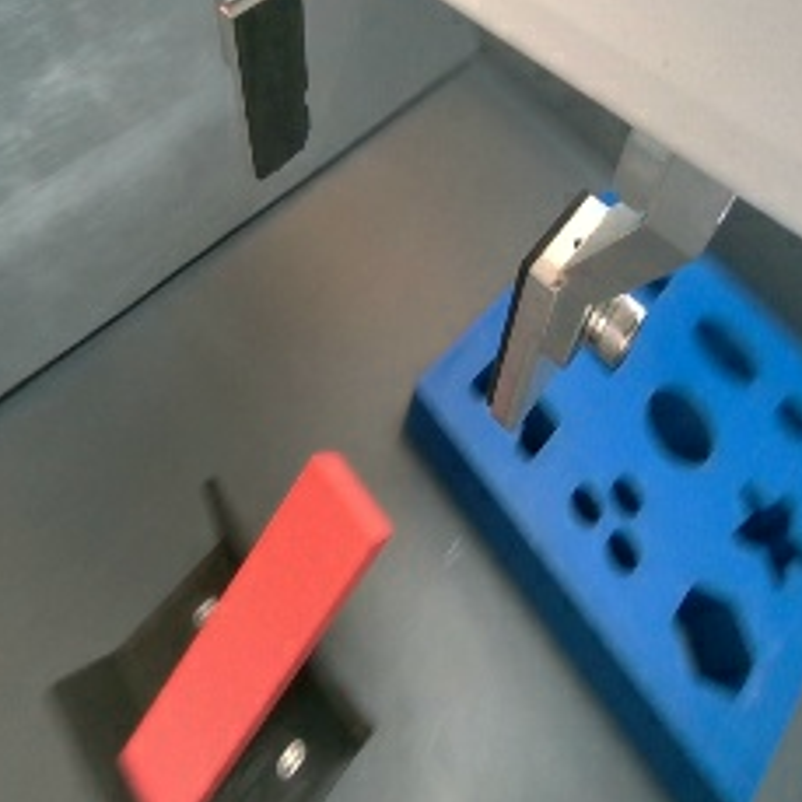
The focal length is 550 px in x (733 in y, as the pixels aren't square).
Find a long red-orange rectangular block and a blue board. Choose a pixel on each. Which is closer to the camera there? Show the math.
Long red-orange rectangular block: pixel (327, 530), depth: about 23.6 cm
Blue board: pixel (660, 513), depth: about 31.7 cm
Compare the depths: 23.6 < 31.7
Closer: long red-orange rectangular block
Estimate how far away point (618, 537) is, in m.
0.314
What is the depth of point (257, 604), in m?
0.245
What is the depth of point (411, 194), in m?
0.472
